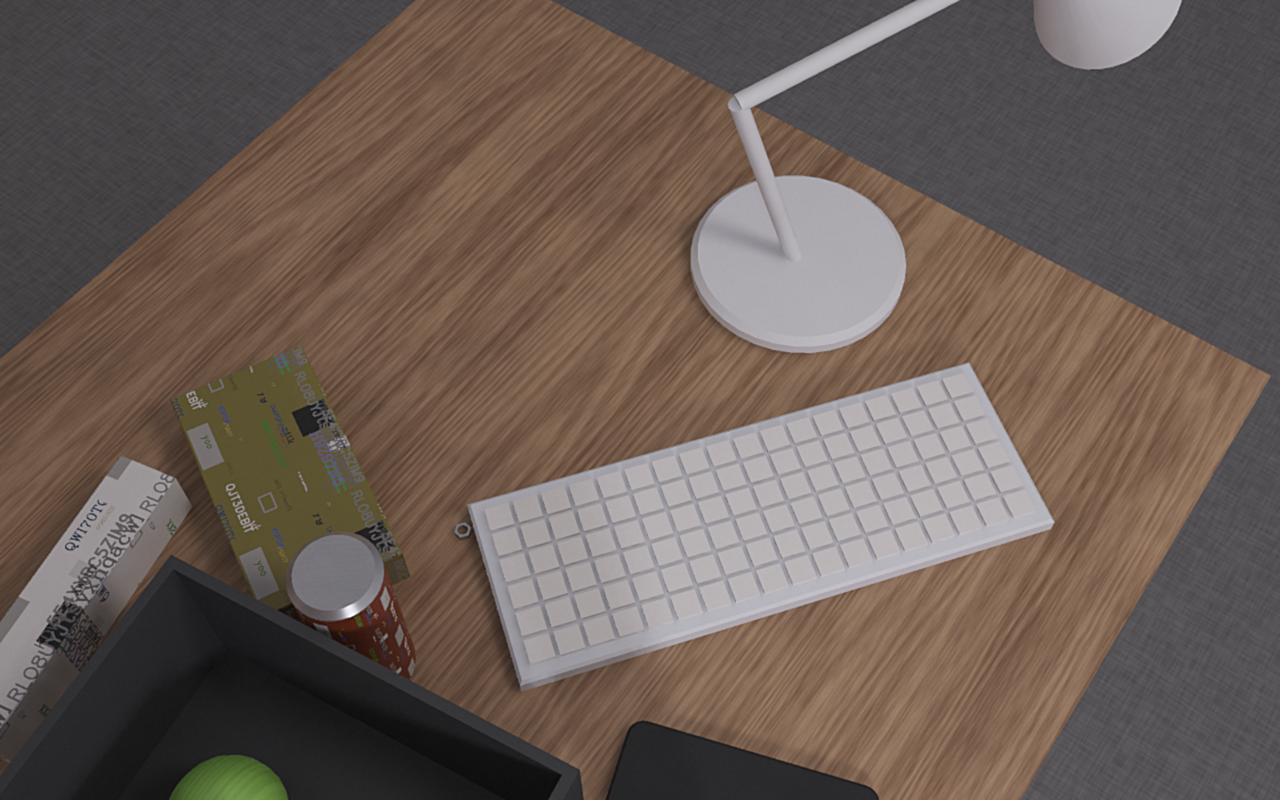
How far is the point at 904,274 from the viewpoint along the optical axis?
102.0 cm

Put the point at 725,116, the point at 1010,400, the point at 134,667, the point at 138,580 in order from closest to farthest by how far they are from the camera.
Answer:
the point at 134,667, the point at 138,580, the point at 1010,400, the point at 725,116

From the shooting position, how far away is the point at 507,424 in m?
0.971

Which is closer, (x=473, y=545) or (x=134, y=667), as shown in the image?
(x=134, y=667)

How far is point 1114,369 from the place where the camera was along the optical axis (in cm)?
99.2

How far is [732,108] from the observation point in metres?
0.859

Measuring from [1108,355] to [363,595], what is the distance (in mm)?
552

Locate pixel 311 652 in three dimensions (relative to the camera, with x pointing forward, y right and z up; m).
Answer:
(0.778, -0.180, -0.139)

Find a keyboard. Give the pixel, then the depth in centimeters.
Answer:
(751, 523), 91.1 centimeters

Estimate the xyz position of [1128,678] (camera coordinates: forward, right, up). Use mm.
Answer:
(1820, 628, -358)

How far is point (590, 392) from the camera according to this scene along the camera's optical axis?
0.984 metres

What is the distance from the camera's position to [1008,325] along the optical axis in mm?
1012

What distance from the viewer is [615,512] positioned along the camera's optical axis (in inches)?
36.04

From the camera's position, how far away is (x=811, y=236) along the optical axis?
3.388 ft

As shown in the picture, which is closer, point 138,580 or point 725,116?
point 138,580

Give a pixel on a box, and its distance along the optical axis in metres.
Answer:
[280, 471], 0.911 metres

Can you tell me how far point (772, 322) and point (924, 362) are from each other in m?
0.111

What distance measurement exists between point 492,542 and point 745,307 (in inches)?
9.76

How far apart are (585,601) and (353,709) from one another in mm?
154
